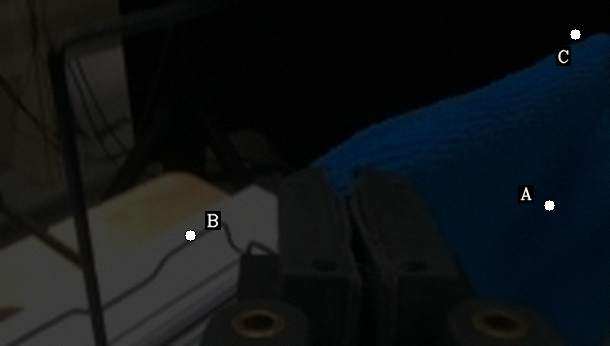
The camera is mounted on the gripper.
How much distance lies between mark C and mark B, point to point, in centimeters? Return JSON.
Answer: {"result_cm": 84.8}
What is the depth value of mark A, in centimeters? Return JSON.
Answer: {"result_cm": 17.8}
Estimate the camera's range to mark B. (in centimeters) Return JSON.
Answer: {"result_cm": 53.4}
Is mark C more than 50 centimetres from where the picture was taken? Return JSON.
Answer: {"result": true}
